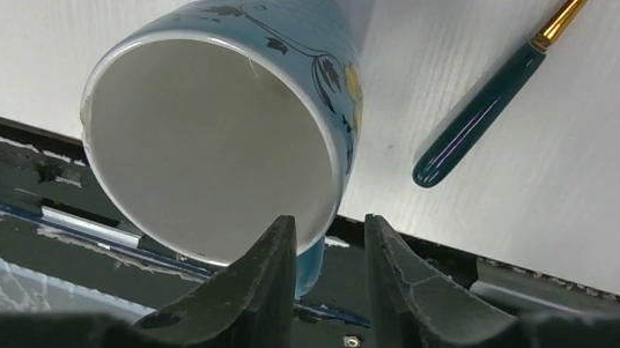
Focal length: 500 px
[request] What is the Euclidean distance from the gripper fingertips to the mug at (222, 102)?
(A) 0.126 m
(B) 0.084 m
[reply] B
